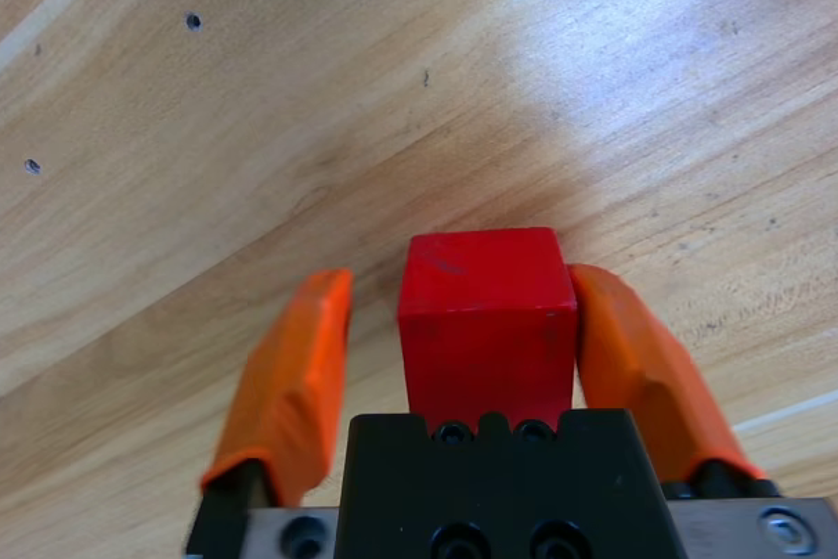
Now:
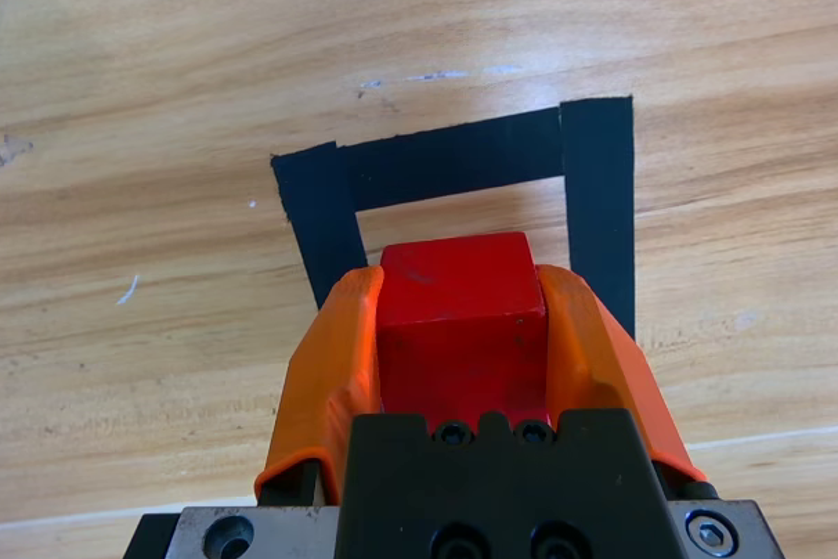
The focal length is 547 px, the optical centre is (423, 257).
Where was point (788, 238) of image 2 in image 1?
out of view
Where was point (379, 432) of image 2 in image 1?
on the gripper
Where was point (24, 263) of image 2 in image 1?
[718, 96]
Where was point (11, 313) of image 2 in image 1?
[689, 177]
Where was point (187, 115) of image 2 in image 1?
out of view
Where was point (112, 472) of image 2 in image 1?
[784, 360]
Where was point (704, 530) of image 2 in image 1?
on the gripper
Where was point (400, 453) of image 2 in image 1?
on the gripper
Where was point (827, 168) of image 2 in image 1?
out of view
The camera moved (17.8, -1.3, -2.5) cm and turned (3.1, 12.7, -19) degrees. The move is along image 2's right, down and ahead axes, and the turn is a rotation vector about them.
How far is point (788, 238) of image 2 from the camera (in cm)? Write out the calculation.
Match in image 1: out of view, so can't triangulate
Depth: about 16.4 cm
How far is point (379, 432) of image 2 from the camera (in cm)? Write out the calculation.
Match in image 1: it moves with the camera, so can't triangulate
Depth: about 7.8 cm
